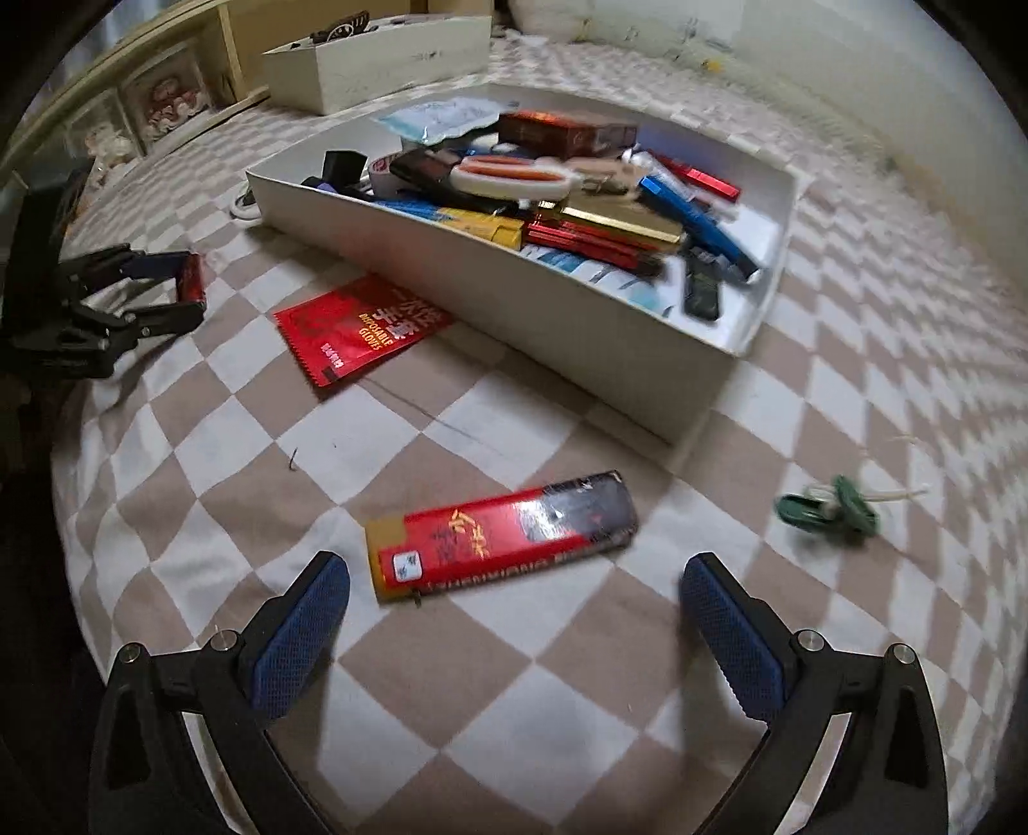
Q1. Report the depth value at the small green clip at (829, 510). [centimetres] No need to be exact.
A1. 11cm from the camera.

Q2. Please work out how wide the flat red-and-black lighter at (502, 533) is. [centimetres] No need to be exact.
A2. Roughly 2cm.

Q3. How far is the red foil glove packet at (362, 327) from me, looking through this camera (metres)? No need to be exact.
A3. Maybe 0.15m.

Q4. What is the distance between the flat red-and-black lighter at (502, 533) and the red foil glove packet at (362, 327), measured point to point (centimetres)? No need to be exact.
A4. I get 10cm.

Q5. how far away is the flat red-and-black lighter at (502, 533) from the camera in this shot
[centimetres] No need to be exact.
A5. It's about 11cm away.

